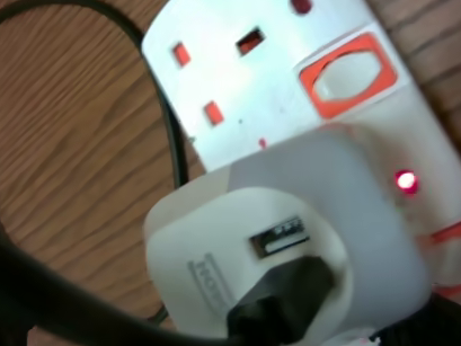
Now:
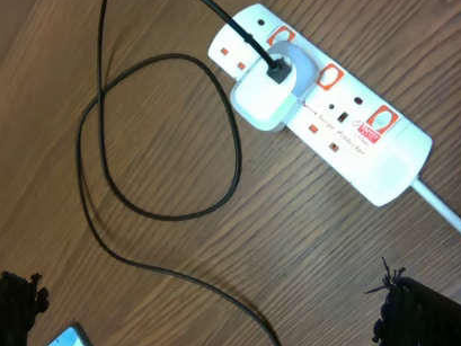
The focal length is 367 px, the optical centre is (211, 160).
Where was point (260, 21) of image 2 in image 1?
[300, 1]
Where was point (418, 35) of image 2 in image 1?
out of view
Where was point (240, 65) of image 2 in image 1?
[212, 114]
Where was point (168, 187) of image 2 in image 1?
[63, 250]
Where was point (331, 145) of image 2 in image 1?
out of view
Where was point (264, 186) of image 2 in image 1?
hidden
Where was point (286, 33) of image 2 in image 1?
[370, 61]
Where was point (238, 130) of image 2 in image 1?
hidden
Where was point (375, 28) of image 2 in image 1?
out of view
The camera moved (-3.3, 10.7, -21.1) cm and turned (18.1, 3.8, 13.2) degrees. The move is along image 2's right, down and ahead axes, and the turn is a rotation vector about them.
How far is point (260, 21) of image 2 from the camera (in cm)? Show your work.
In image 1: (300, 1)
Lens distortion: small
With the camera's turn undone = (300, 1) rotated by (-18.1, -3.8, -13.2) degrees = (246, 114)
Parallax in y = 114 - 21 = 93 px
Pixels from centre = 114 - 160 = -46 px
Depth = (focal length * move down - pixels from centre * move ahead) / parallax = (367 * 10.7 - (-46) * (-21.1)) / 93 = (3926.9 - 970.6) / 93 = 2956.3 / 93 = 31.8 cm
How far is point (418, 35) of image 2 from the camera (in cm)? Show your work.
In image 1: out of view, so can't triangulate
Estimated depth ~ 28.9 cm
